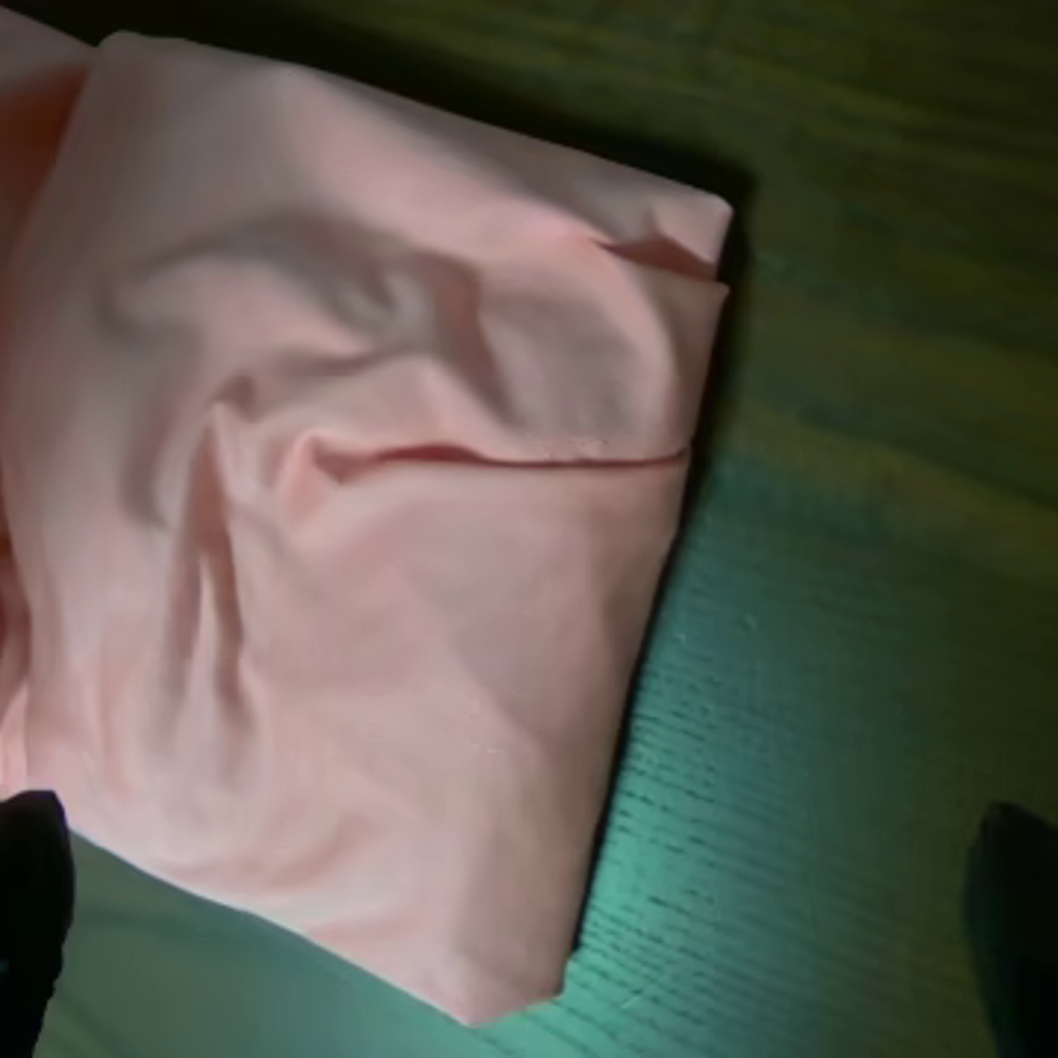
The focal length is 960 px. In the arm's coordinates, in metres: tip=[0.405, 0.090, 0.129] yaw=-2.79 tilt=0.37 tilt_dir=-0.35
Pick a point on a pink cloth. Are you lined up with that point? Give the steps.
Pink cloth: pixel (145, 362)
Going straight down, the gripper lands at: (686, 563)
Gap right in the image ≈ -0.119 m
Gap up in the image ≈ 0.046 m
Image right, in the arm's axes = (cos(yaw), sin(yaw)) = (cos(-2.79), sin(-2.79)) = (-0.939, -0.344)
Image up, in the arm's axes = (-sin(yaw), cos(yaw)) = (0.344, -0.939)
Move = gap right × image right + gap up × image up = -0.119 × (-0.939, -0.344) + 0.046 × (0.344, -0.939) = (0.128, -0.002) m
New position = tip + move = (0.405, 0.090) + (0.128, -0.002) = (0.533, 0.088) m
Length of the move = √(0.128² + (-0.002)²) = 0.128 m
Lined up (within 0.02 m)? 0.128 ≥ 0.02, so no
